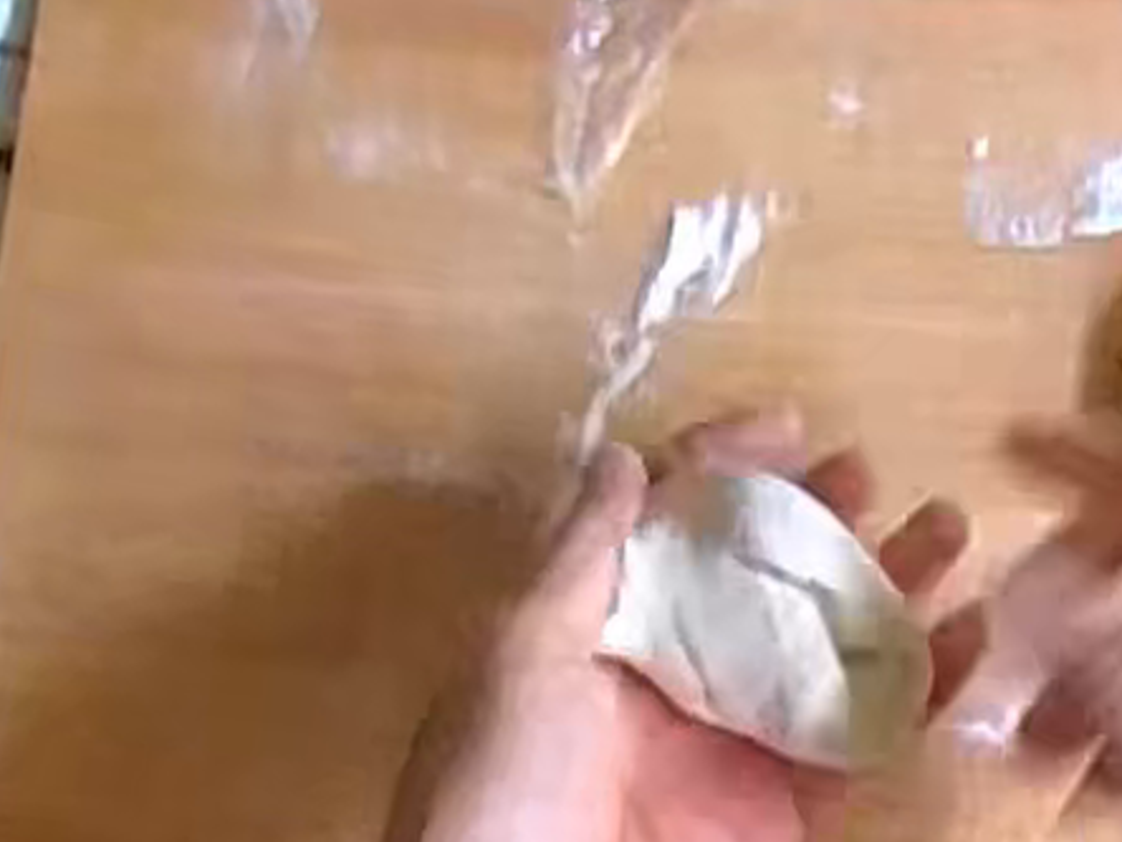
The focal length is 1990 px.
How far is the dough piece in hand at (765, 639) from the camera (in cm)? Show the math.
Edge pixels: (620, 550), (931, 683)
Actual span ≈ 6.8 cm
Apparent span = sqrt((931 - 620)^2 + (683 - 550)^2) = 338 px
Depth = focal length * actual span / apparent span = 1990 * 6.8 / 338 = 40.0 cm
